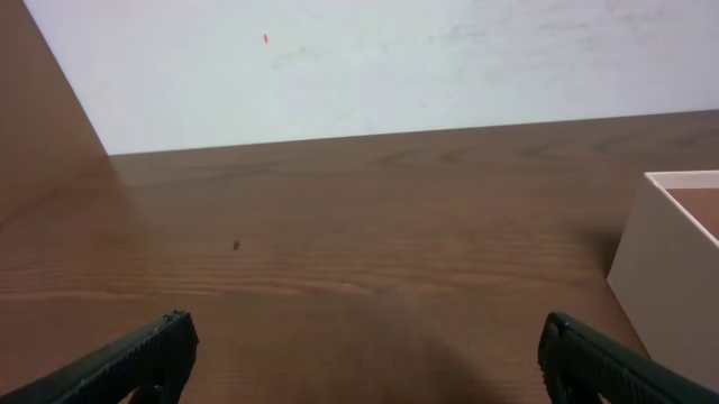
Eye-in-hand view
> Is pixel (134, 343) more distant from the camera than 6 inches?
no
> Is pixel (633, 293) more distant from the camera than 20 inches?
no
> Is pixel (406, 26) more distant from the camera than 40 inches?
no
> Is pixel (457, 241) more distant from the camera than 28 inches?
no
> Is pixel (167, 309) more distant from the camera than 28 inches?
no
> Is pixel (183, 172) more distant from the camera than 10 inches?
yes
